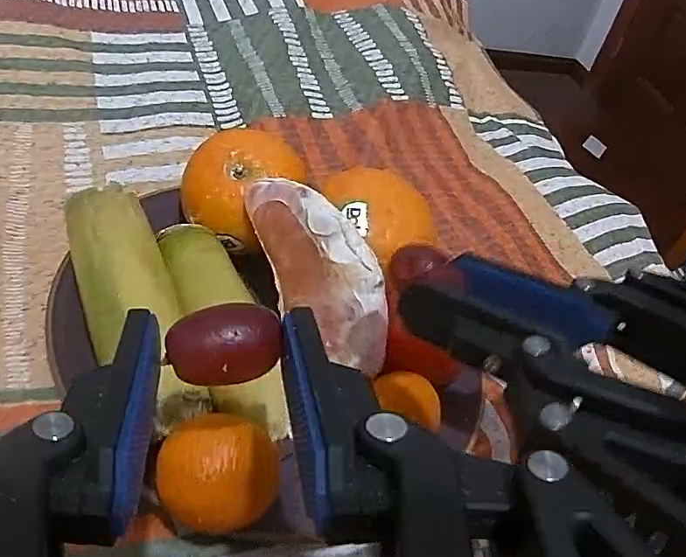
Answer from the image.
- Can you tell me whether the point at x=530, y=138 or the point at x=647, y=163 is closer to the camera?
= point at x=530, y=138
- So how much further back is the point at x=541, y=253 than the point at x=618, y=326, then in cm? Just the number.
= 17.9
- Where along the depth axis is the point at x=486, y=280, counting from the camera in cm? Just the number.
= 17.0
